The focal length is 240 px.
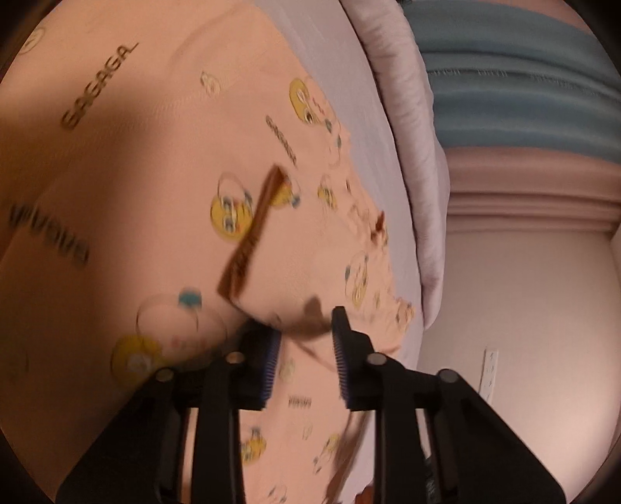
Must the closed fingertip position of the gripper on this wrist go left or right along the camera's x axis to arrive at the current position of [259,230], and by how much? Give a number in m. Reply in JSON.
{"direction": "left", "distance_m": 0.026}

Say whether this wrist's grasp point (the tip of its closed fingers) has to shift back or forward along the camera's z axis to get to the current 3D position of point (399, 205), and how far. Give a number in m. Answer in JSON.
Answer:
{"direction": "forward", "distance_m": 0.274}

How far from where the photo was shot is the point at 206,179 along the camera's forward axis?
3.70 inches

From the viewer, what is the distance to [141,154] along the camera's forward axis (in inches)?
2.54

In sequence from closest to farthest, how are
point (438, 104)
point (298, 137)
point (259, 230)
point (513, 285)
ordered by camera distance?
point (259, 230), point (298, 137), point (438, 104), point (513, 285)

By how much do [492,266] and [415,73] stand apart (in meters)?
1.460

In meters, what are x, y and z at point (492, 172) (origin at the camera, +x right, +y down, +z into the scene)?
(1.012, -0.462, 1.002)

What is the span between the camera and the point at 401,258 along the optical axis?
0.430m

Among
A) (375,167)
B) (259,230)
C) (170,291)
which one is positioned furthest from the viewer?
(375,167)

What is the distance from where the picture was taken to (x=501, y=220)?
122.8cm

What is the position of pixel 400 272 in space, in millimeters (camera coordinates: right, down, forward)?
(171, 34, 437)

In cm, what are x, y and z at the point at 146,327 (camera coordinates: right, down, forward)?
(-6.2, 2.7, 7.2)

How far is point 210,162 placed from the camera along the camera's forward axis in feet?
0.312

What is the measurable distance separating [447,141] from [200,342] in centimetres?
133.7

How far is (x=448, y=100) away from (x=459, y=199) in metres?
0.627

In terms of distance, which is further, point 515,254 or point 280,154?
point 515,254

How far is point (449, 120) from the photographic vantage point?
2.930 ft

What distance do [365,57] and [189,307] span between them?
0.405m

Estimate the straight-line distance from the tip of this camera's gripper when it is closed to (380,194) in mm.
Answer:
230

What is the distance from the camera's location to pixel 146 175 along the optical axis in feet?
0.223

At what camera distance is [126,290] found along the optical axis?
6.4 centimetres

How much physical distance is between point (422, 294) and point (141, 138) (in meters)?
0.845

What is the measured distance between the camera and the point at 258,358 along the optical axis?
0.083 m

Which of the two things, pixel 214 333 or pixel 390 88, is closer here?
pixel 214 333

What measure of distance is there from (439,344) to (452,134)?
3.904 ft

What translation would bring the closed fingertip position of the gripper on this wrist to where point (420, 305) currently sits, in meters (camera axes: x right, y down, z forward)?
(0.375, 0.141, 0.627)
